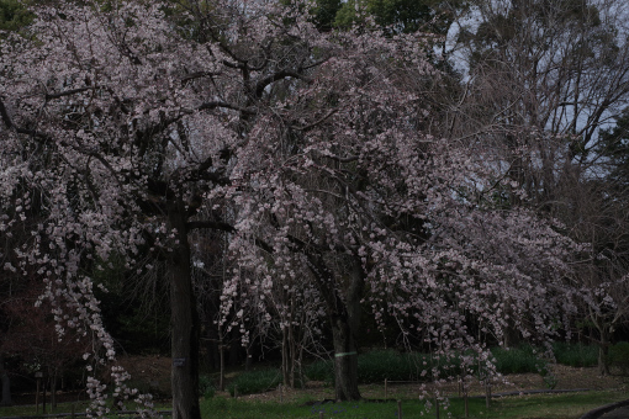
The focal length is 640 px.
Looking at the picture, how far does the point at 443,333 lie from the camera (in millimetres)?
8222

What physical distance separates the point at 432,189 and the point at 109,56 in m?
4.59

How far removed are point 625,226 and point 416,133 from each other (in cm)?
1067

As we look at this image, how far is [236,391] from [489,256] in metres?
10.3

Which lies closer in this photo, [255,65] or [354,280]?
[255,65]

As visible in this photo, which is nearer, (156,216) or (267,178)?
(267,178)

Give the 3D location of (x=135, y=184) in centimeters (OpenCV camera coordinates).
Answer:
(-246, -35, 878)

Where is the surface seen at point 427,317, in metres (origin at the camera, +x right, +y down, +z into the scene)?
(1.42, 1.36, 8.14)

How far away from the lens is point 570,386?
52.1 ft

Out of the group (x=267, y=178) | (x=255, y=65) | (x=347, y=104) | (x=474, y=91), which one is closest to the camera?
(x=267, y=178)

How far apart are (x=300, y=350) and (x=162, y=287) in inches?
160

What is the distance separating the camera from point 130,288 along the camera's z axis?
59.3 feet

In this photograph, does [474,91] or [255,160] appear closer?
[255,160]

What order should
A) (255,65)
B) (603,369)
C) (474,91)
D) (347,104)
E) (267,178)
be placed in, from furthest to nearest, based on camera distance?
(603,369), (474,91), (255,65), (347,104), (267,178)

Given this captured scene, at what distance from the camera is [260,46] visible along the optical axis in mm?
9399

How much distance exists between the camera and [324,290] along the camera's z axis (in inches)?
443

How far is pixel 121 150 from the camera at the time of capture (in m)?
9.07

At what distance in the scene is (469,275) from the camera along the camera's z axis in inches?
300

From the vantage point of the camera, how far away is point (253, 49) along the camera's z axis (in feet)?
34.0

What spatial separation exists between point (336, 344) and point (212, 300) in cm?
618

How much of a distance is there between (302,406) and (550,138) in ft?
22.2

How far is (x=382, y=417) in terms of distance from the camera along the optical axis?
1049cm

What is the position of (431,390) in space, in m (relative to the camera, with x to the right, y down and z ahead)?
(2.73, 4.23, 15.08)
